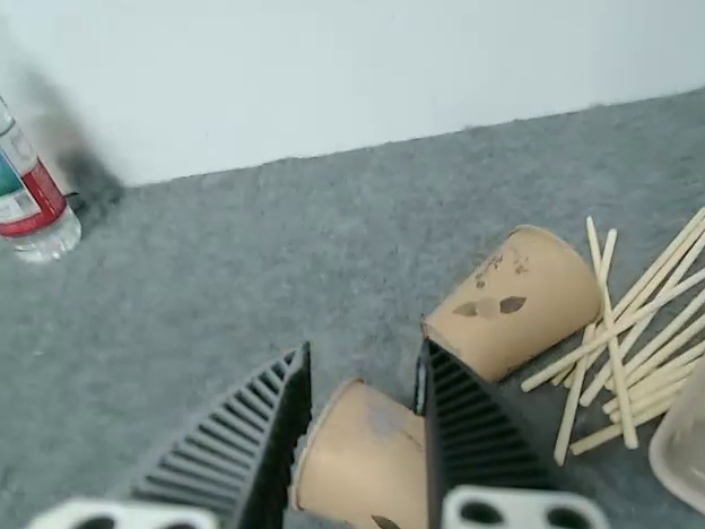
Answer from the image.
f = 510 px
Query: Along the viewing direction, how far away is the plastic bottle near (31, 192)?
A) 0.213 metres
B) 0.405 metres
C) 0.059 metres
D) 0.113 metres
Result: B) 0.405 metres
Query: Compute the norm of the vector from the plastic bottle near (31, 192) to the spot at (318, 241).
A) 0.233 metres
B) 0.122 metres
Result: A) 0.233 metres
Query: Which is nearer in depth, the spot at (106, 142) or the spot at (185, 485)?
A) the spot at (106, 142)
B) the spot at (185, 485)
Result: B) the spot at (185, 485)
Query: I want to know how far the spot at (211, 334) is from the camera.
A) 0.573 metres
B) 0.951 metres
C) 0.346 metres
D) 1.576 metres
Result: C) 0.346 metres
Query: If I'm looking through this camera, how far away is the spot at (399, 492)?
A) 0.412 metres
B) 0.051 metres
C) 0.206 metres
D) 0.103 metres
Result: C) 0.206 metres
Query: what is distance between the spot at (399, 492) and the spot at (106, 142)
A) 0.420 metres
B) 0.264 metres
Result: A) 0.420 metres
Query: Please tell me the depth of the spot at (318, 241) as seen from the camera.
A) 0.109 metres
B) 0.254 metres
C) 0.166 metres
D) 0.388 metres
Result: D) 0.388 metres
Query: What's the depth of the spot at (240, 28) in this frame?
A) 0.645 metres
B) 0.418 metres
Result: B) 0.418 metres
